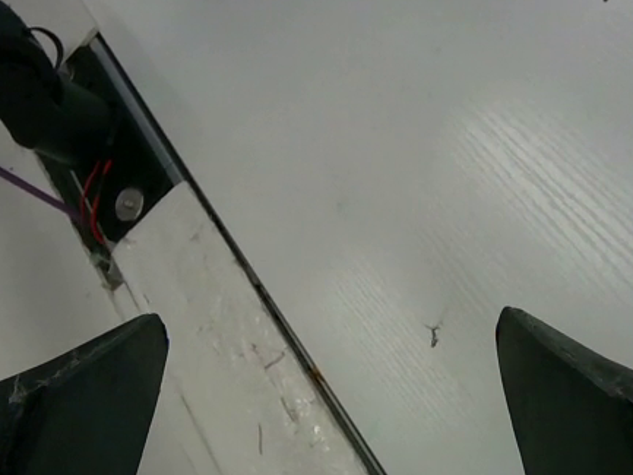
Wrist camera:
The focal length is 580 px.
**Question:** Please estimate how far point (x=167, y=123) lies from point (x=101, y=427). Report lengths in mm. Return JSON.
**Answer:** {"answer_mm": 395}

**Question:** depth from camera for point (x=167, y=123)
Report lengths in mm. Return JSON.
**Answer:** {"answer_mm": 478}

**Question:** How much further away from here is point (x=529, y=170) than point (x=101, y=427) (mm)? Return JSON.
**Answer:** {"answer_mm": 209}

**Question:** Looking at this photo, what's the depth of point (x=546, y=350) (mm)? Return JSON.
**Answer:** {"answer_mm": 110}

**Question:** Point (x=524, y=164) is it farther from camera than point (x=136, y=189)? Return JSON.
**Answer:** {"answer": false}

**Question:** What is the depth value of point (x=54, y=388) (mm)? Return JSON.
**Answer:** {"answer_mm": 98}

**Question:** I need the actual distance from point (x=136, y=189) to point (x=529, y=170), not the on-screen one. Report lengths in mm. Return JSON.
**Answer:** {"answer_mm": 304}

